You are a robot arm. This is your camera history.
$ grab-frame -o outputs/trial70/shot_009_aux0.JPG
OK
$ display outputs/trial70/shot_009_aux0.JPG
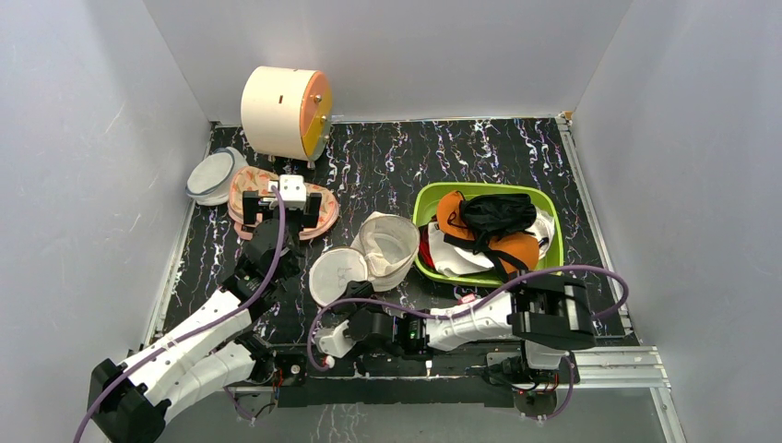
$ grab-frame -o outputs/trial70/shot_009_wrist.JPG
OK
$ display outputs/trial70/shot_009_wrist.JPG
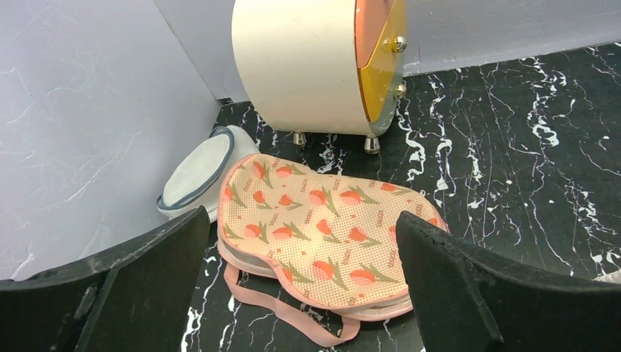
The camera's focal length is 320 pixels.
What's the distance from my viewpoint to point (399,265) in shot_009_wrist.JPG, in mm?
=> Approximately 348 millimeters.
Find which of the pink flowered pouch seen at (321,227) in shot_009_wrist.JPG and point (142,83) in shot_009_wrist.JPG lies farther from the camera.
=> Point (142,83) in shot_009_wrist.JPG is farther.
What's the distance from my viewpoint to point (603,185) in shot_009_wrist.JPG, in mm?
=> 363 millimeters, roughly.
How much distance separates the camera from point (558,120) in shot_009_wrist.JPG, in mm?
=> I'd say 433 millimeters.
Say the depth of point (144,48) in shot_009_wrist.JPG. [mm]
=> 539 millimeters, roughly.
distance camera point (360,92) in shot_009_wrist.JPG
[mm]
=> Around 362 millimeters.
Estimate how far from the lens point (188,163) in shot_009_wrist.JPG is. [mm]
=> Approximately 555 millimeters.
